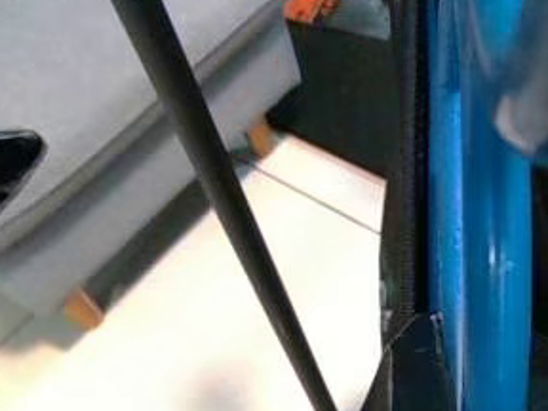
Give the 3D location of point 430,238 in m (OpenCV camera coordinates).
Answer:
(0.023, 0.005, 0.113)

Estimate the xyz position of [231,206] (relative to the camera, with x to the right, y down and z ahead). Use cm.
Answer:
(-2.0, 0.0, 39.2)

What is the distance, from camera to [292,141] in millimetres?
1257

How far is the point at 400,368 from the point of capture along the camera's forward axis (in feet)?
0.265

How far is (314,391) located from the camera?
1.836 ft

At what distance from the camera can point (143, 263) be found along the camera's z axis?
3.782 ft

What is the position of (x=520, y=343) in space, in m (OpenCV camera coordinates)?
(0.023, 0.013, 0.068)

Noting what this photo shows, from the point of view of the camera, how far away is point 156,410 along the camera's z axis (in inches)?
38.88

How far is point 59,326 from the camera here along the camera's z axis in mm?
1113

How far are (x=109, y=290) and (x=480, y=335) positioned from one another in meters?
1.098

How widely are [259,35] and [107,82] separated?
21.3 cm

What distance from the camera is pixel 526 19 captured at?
0.210 ft

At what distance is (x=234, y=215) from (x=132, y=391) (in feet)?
2.212

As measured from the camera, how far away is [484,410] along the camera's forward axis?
0.068 metres

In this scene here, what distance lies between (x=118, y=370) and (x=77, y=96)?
38.4 cm

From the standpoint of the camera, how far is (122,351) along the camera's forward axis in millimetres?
1061
